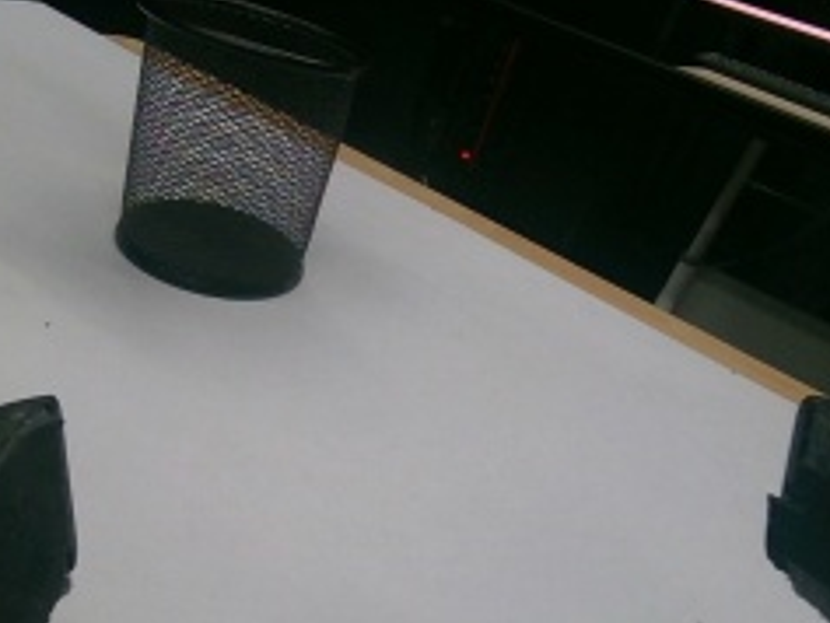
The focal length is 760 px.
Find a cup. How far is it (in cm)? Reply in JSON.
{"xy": [250, 75], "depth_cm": 26.3}
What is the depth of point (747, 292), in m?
1.590
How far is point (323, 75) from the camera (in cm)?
27.0
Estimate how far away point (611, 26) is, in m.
1.513
